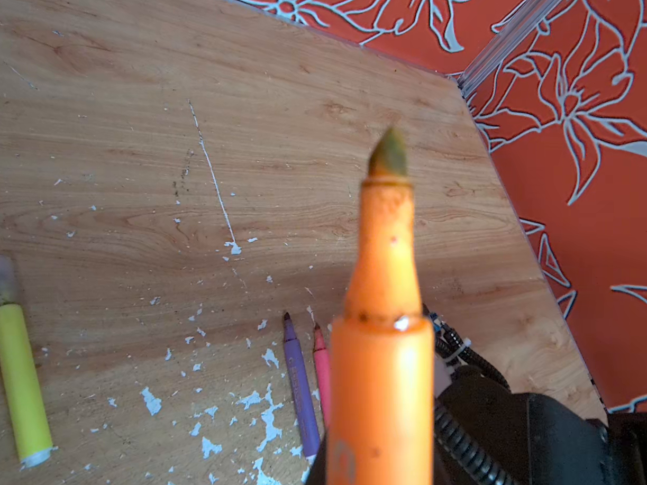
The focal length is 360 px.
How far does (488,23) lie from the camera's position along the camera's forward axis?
0.690 m

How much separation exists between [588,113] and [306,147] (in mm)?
540

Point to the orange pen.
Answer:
[382, 369]

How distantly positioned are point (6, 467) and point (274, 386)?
0.568 feet

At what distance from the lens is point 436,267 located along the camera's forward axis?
49.2 cm

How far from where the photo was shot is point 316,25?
62.3cm

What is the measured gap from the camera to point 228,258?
0.367 meters

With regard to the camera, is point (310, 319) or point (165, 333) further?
point (310, 319)

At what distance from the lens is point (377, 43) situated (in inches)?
26.76

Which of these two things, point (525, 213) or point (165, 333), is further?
point (525, 213)

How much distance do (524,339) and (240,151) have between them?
47.3 cm

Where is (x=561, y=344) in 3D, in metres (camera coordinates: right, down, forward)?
(0.397, 0.158, 0.550)

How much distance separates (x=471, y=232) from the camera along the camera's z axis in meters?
0.564

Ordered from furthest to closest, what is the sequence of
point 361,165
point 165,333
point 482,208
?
point 482,208 → point 361,165 → point 165,333

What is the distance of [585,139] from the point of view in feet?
1.994

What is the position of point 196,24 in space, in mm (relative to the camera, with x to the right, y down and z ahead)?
(-160, -263, 477)

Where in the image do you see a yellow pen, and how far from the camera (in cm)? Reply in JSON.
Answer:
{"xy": [16, 380], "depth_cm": 25.9}

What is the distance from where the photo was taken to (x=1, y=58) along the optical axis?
353 mm

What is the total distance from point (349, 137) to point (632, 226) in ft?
1.666
